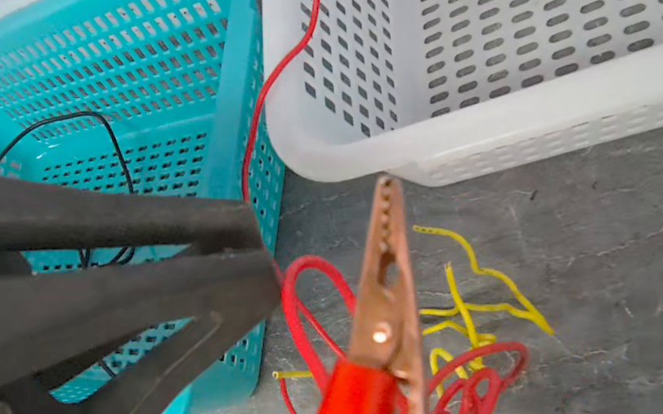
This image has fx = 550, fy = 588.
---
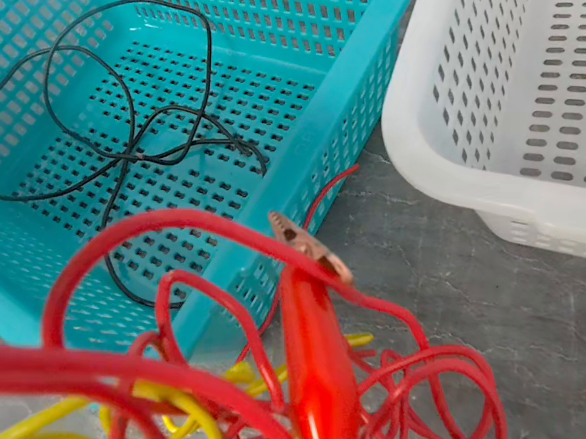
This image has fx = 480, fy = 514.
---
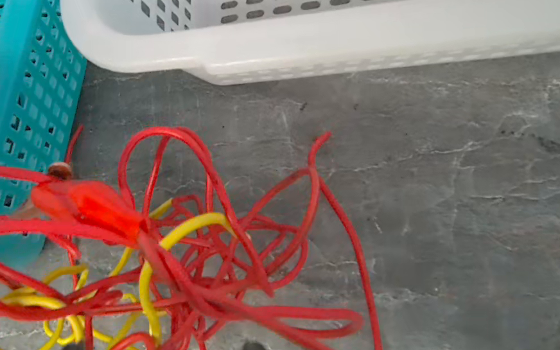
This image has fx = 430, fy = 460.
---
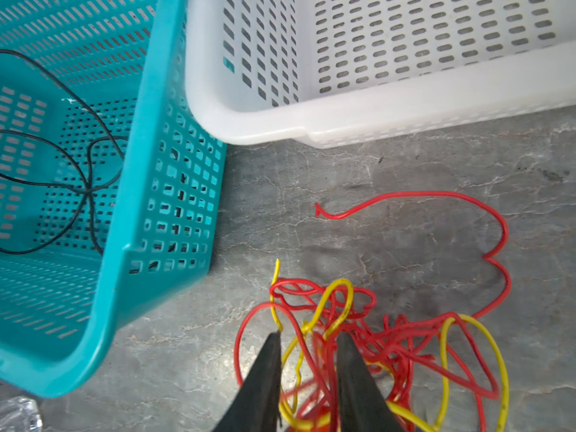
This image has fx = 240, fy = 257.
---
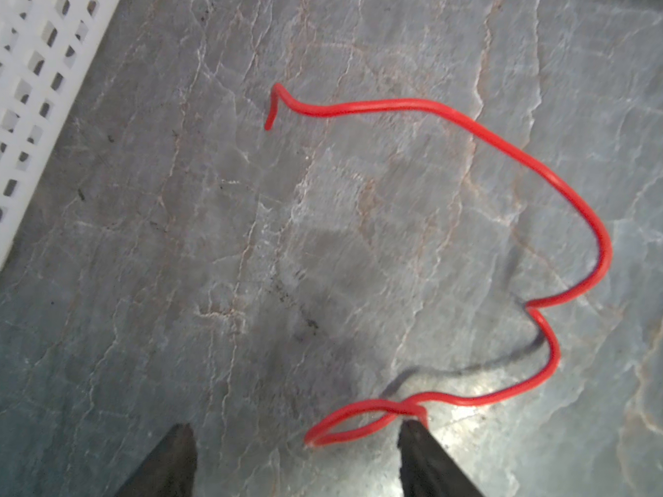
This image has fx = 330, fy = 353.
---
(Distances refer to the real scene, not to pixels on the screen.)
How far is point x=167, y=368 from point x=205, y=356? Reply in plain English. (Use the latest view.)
In the real scene, point x=167, y=368 and point x=205, y=356 are separated by 0.7 in, point to point.
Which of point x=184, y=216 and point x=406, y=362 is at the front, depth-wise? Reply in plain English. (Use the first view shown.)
When point x=184, y=216 and point x=406, y=362 are compared by distance to the camera, the closer is point x=406, y=362.
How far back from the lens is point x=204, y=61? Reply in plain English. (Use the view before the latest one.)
By my estimate, point x=204, y=61 is 4.8 in from the camera.
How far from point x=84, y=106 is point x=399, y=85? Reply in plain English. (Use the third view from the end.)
The 3D distance between point x=399, y=85 and point x=84, y=106 comes to 7.3 in.
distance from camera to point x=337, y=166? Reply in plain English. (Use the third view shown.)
The camera is separated from point x=337, y=166 by 9.5 in.
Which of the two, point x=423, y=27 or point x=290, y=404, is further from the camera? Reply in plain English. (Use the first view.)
For point x=423, y=27 versus point x=290, y=404, the deeper object is point x=423, y=27.
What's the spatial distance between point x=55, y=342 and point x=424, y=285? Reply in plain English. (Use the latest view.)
The distance of point x=55, y=342 from point x=424, y=285 is about 6.1 in.
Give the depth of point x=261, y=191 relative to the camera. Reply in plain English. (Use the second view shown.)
The depth of point x=261, y=191 is 7.3 in.
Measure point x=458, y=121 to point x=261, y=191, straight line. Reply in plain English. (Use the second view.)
The real-world distance between point x=458, y=121 and point x=261, y=191 is approximately 4.0 in.
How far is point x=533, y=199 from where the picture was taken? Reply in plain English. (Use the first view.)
The estimated depth of point x=533, y=199 from the camera is 11.4 in.
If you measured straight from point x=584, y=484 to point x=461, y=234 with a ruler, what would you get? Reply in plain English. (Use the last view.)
The estimated distance from point x=461, y=234 to point x=584, y=484 is 3.7 in.
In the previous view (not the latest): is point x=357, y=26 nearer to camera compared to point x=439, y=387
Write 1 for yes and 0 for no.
0
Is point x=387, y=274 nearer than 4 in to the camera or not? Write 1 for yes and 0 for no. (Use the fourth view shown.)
0
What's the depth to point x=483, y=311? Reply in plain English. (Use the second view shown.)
The z-distance from the camera to point x=483, y=311 is 9.3 in.
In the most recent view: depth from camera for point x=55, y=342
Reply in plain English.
Point x=55, y=342 lies at roughly 5.0 in from the camera.
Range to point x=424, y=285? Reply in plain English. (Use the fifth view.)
Point x=424, y=285 sits 5.3 in from the camera.
